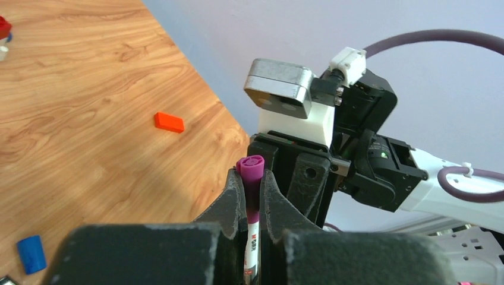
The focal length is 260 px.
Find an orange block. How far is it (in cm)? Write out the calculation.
Pixel: (170, 123)
Edge pixels: (154, 118), (184, 127)
Apparent span = sqrt((184 - 154)^2 + (127 - 118)^2) = 31 px
Physical span: about 5.2 cm
Depth = focal length * physical span / apparent span = 260 * 5.2 / 31 = 43.6 cm
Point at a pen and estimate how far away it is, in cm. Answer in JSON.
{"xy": [249, 164], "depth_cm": 12.6}
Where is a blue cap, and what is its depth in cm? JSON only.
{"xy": [30, 249], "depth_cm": 22.6}
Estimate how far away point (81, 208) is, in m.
0.283
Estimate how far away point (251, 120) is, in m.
0.689
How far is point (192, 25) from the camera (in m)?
0.605
